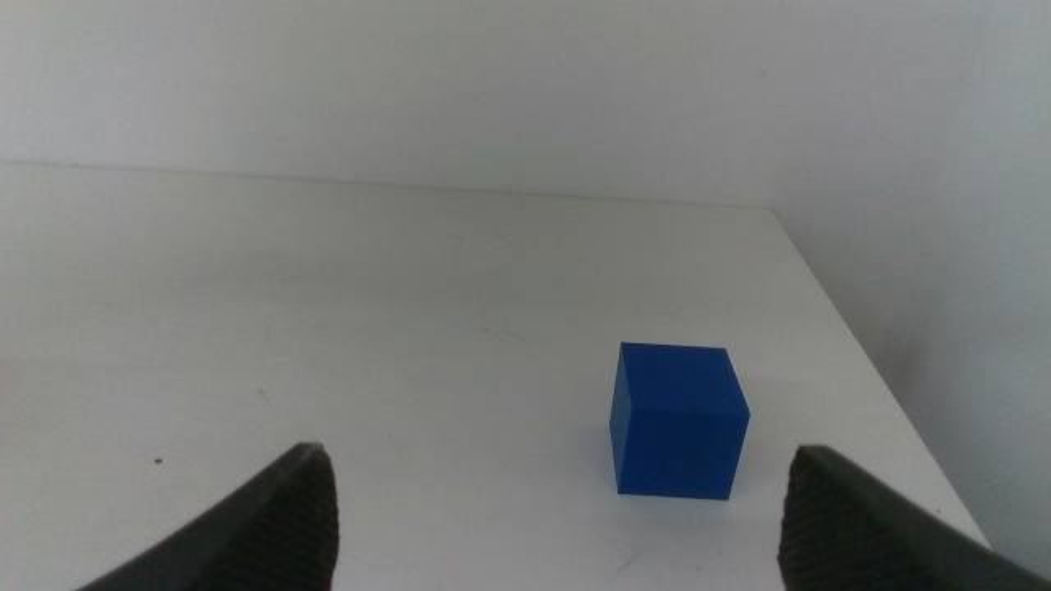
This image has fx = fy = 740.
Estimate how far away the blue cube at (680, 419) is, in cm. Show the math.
Physical size ≈ 6.9 cm
Endpoints: (675, 496), (685, 347)
Apparent size = sqrt((685 - 675)^2 + (496 - 347)^2) = 149 px
Distance = focal length * physical size / apparent size = 740 * 6.9 / 149 = 34.3 cm
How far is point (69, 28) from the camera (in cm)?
59.8
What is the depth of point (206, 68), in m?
0.609
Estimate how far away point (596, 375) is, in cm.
42.5
